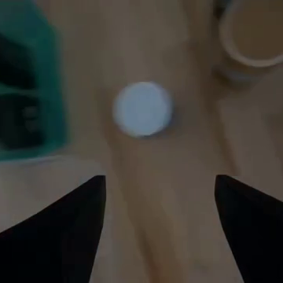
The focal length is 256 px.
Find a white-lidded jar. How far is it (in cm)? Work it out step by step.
Pixel: (143, 109)
Opposite edges: (142, 82), (142, 136)
Apparent size = 136 - 82 = 54 px
True size: about 4.5 cm
Distance = focal length * true size / apparent size = 256 * 4.5 / 54 = 21.3 cm
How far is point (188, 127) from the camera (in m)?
0.31
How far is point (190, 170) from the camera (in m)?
0.31
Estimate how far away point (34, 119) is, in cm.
28.5
